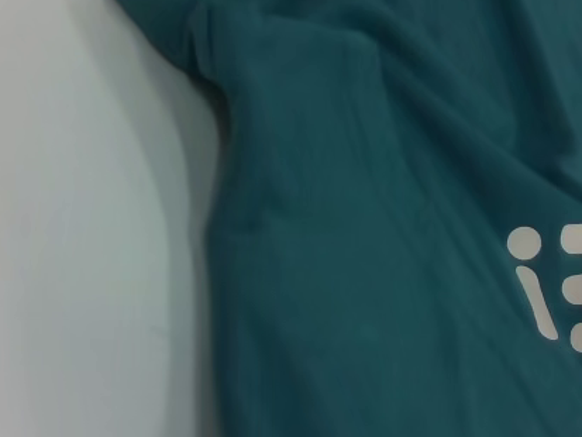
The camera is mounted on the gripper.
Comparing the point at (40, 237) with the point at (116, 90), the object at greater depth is the point at (116, 90).
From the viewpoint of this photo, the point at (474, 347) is 12 in away.
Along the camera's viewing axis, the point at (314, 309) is 10 in out.
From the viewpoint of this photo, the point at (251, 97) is 11 in away.
